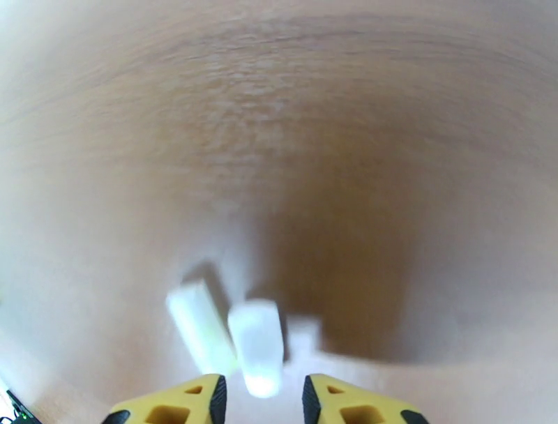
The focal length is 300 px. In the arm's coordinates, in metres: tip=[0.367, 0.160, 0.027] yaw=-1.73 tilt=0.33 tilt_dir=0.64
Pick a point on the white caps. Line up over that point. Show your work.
White caps: pixel (257, 345)
Going straight down, the gripper lands at: (288, 355)
Error right in the picture: about -0.010 m
Error up in the picture: about 0.005 m
Picture right, in the arm's axes = (cos(yaw), sin(yaw)) = (cos(-1.73), sin(-1.73)) = (-0.159, -0.987)
Picture up, in the arm's axes = (-sin(yaw), cos(yaw)) = (0.987, -0.159)
Move = error right * picture right + error up * picture up = -0.010 * (-0.159, -0.987) + 0.005 * (0.987, -0.159) = (0.007, 0.009) m
Goal = tip + move = (0.367, 0.160) + (0.007, 0.009) = (0.374, 0.169) m
Distance to move = sqrt(0.007^2 + 0.009^2) = 0.011 m
Lined up before moving (within 0.02 m)? 0.011 < 0.02, so yes
